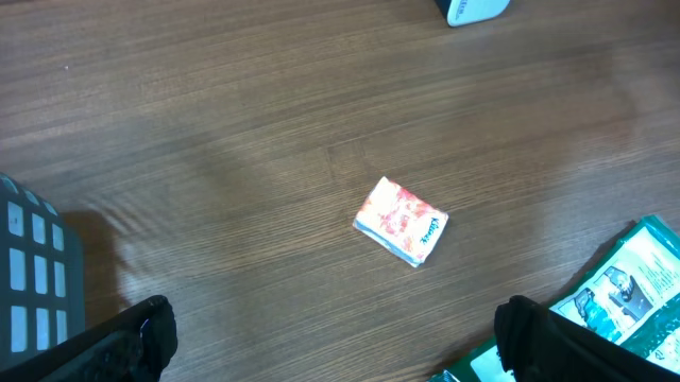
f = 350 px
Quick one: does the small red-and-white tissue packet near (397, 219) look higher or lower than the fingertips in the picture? Higher
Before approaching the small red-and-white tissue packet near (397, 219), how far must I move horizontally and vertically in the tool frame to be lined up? Right by 52 millimetres / down by 89 millimetres
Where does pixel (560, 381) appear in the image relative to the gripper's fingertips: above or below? Below
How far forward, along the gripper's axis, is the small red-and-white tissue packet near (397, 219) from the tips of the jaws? 203 millimetres
